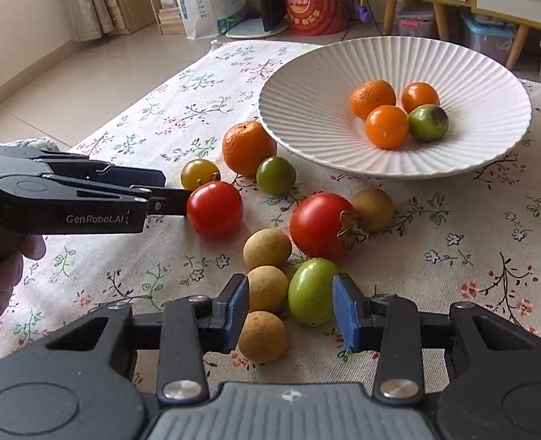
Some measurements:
How far would I have to move to get from pixel (335, 139) to the green fruit at (312, 291) in a straight line? Give it in m. Format: JSON -> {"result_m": 0.124}
Give me the depth of the green fruit at (312, 291). Give it in m. Format: JSON -> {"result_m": 0.172}
Can you tell me whether pixel (466, 312) or pixel (500, 282) is closer to the camera? Format: JSON -> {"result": "pixel (466, 312)"}
